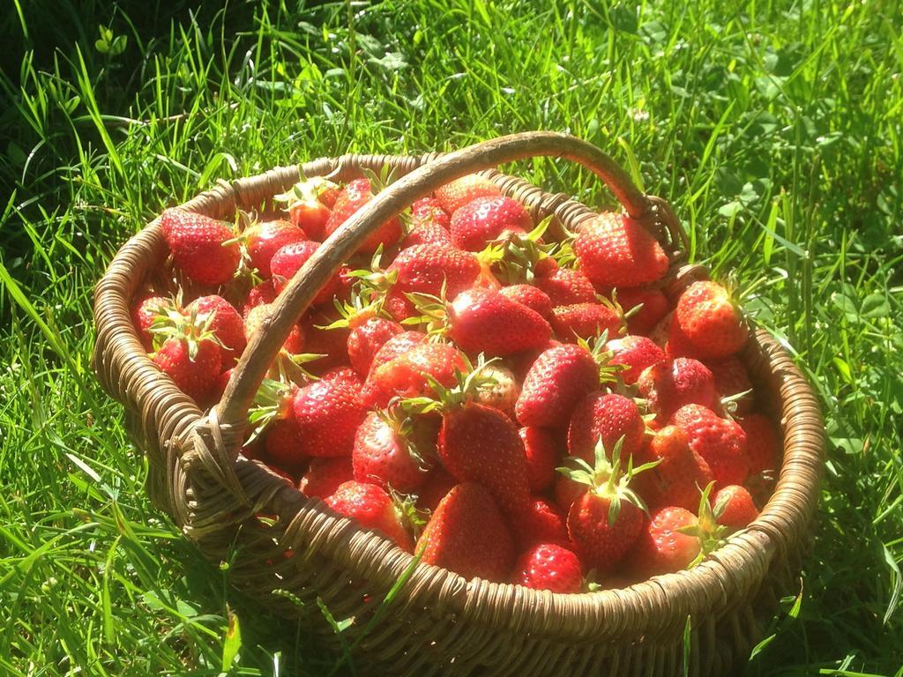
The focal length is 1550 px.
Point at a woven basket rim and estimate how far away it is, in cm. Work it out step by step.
Location: (452, 587)
Edge pixels: (100, 305), (766, 565)
Size in pixels = sqrt((766 - 100)^2 + (565 - 305)^2) = 715 px
Physical size: about 26.4 cm
Depth = focal length * physical size / size in pixels = 1550 * 26.4 / 715 = 57.2 cm
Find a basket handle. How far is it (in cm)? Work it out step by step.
Location: (391, 208)
Edge pixels: (215, 413), (579, 139)
Size in pixels = sqrt((579 - 215)^2 + (413 - 139)^2) = 456 px
Physical size: about 17.1 cm
Depth = focal length * physical size / size in pixels = 1550 * 17.1 / 456 = 58.1 cm
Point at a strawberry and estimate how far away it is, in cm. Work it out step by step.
Location: (605, 511)
Edge pixels: (601, 442), (602, 574)
Size in pixels = sqrt((602 - 601)^2 + (574 - 442)^2) = 132 px
Physical size: about 5.0 cm
Depth = focal length * physical size / size in pixels = 1550 * 5.0 / 132 = 58.7 cm
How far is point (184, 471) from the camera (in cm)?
56.1
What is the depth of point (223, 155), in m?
0.826
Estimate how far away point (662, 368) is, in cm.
64.7
